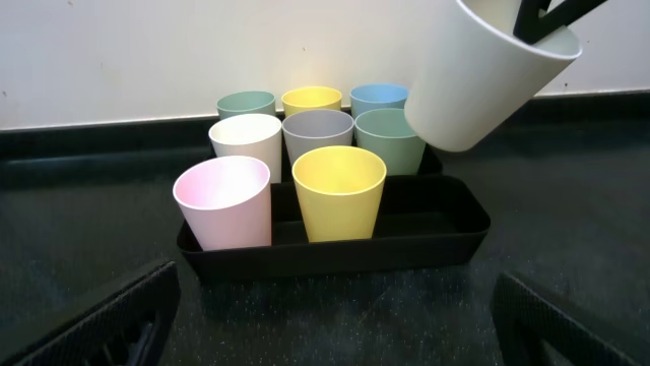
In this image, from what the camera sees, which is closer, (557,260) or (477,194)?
(557,260)

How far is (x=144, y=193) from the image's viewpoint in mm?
421

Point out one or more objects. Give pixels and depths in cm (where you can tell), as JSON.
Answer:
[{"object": "back green cup", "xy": [245, 102]}, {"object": "white cup", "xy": [485, 76], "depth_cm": 18.3}, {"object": "back yellow cup", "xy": [310, 100]}, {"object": "blue cup", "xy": [377, 97]}, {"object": "pink cup", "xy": [220, 203]}, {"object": "grey cup", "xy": [317, 134]}]

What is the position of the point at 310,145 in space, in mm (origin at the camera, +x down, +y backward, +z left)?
(-37, -321, 7)

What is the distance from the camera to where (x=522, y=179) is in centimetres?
39.7

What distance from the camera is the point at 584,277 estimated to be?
271 mm

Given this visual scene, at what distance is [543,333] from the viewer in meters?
0.075

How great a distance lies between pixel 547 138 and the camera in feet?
1.591

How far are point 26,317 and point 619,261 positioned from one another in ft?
1.655

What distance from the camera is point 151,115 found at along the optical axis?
0.502 meters

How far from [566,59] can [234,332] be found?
0.897 feet

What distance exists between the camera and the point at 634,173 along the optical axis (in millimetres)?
395

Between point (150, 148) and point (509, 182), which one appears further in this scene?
point (150, 148)

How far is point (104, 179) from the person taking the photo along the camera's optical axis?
0.458 meters

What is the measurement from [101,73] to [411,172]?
1.479 feet

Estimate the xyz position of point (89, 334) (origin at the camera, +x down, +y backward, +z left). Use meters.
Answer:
(0.029, -0.063, 0.044)

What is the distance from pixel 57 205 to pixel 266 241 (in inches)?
12.26

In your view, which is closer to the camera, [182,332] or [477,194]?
[182,332]
